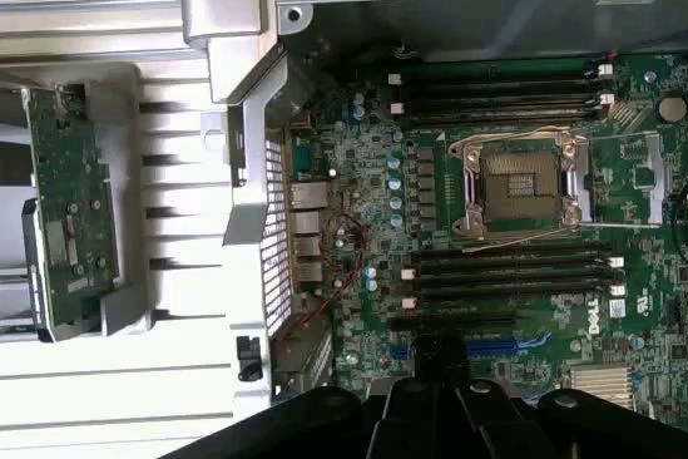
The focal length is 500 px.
Along whichever side is longest, how long is the wider green card? 15.9 cm.
how far between the wider green card near (x=69, y=200) and the CPU socket near (x=520, y=186) 30.4 cm.
what depth is the CPU socket at 35.7 cm.
